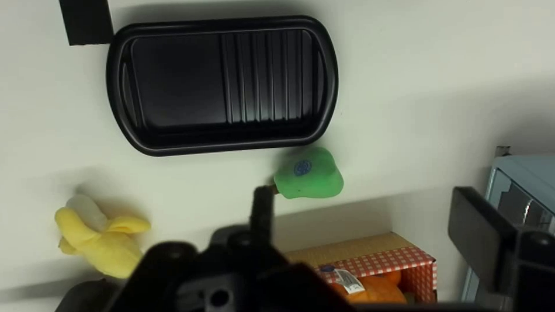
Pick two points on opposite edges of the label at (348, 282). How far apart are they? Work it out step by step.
True span ≈ 3.7 cm
Opposite edges: (335, 269), (358, 292)
Span in pixels = √((358 - 335)² + (292 - 269)²) = 33 px
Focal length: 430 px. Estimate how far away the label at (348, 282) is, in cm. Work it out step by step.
Depth = focal length × true span / span in pixels = 430 × 3.7 / 33 = 48.2 cm
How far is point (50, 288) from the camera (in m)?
0.601
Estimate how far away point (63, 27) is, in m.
0.461
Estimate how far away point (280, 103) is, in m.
0.516
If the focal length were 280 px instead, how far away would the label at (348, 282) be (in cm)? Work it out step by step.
Depth = focal length × true span / span in pixels = 280 × 3.7 / 33 = 31.4 cm
